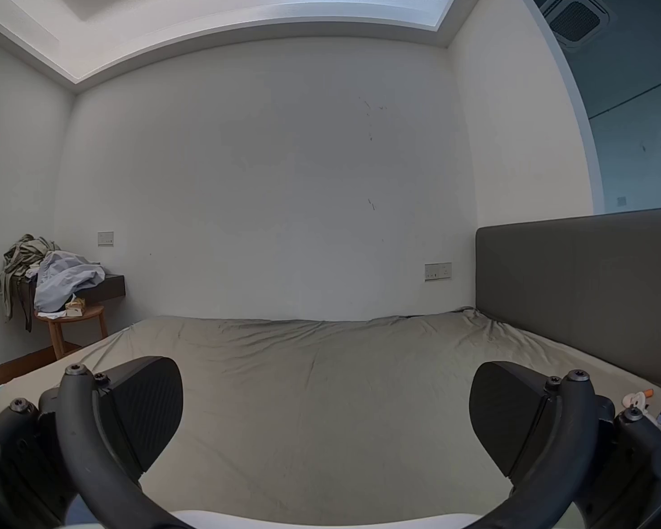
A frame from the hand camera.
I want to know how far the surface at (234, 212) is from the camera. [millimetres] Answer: 1369
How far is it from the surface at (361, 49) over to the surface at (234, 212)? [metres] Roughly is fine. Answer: 1.37
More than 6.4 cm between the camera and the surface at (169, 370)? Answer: Yes.
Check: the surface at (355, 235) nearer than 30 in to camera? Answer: No.
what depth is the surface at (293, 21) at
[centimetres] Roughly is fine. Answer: 112
